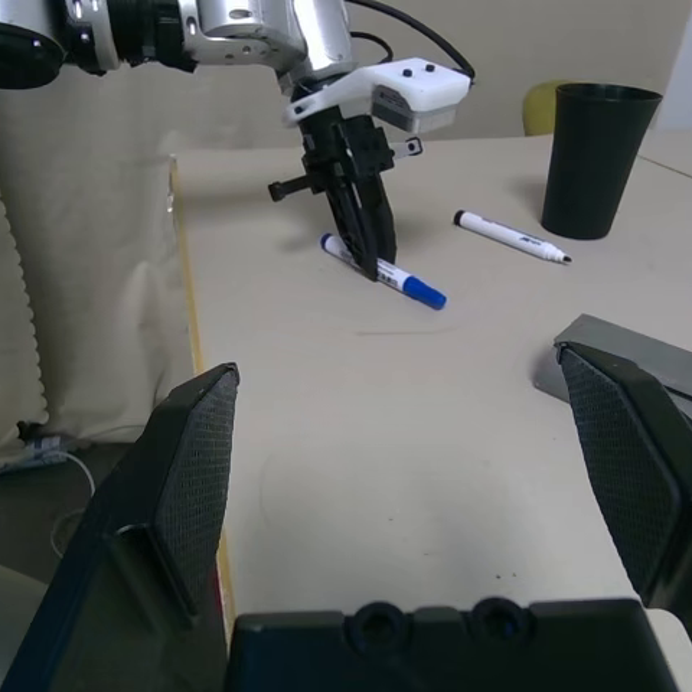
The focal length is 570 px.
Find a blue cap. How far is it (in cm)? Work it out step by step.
Pixel: (414, 287)
Opposite edges: (403, 282), (445, 303)
Span in the image = √((445 − 403)² + (303 − 282)²) = 47 px
True span ≈ 3.2 cm
Distance from the camera = focal length × true span / span in the image = 570 × 3.2 / 47 = 38.8 cm
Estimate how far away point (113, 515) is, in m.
0.080
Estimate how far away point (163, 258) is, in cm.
117.0
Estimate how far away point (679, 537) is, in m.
0.080
